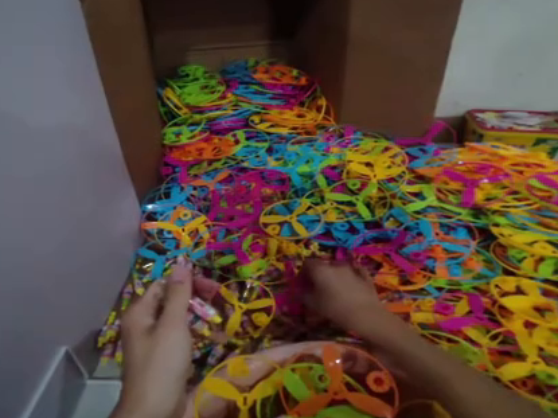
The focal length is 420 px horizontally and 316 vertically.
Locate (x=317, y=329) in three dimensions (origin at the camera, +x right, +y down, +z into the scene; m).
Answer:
(0.041, 0.193, 0.548)

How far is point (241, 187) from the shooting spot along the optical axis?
706 mm

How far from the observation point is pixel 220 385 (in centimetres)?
38.1

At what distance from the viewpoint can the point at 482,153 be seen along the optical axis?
2.418 ft

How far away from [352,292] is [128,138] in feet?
1.455

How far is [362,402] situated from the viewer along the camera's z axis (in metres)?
0.382

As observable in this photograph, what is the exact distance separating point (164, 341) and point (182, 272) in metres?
0.068

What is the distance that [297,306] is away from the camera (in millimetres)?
566

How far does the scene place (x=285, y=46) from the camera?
97.6 cm

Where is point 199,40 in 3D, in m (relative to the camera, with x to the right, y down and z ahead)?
(-0.194, -0.540, 0.967)

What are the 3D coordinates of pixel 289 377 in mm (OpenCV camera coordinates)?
(5, 197, 398)

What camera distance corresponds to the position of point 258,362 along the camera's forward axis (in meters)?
0.413

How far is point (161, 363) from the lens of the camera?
291mm

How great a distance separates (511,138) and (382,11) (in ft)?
1.916

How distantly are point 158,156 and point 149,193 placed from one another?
9.8 cm

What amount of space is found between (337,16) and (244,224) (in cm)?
50.9

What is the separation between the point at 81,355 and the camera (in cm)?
47.0
